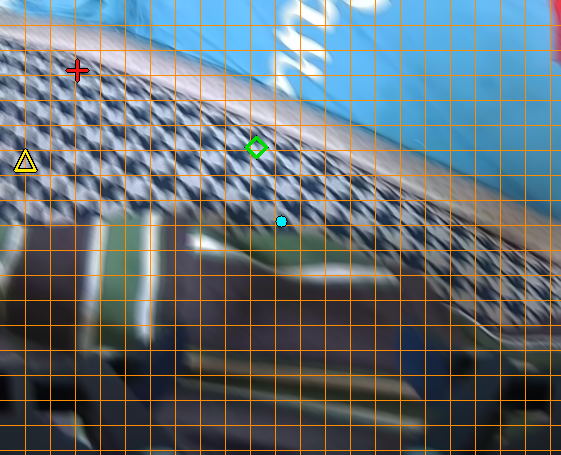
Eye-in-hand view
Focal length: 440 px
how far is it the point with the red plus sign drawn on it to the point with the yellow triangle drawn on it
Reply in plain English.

Approximately 10.5cm.

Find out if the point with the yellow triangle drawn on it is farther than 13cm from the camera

Yes.

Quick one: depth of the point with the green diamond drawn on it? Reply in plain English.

28.3cm from the camera.

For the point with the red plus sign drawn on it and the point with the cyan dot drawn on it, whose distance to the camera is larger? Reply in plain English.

Farther: the point with the red plus sign drawn on it

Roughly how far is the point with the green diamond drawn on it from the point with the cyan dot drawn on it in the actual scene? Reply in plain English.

Best guess: 6.2cm.

